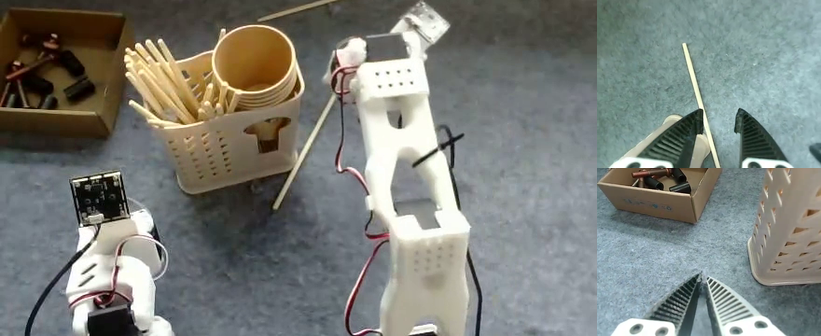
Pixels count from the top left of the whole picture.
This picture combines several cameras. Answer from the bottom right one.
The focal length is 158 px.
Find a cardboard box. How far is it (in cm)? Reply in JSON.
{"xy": [660, 203], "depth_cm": 22.3}
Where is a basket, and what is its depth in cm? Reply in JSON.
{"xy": [786, 231], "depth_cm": 10.8}
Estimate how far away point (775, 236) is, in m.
0.123
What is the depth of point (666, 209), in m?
0.230
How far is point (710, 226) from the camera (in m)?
0.236
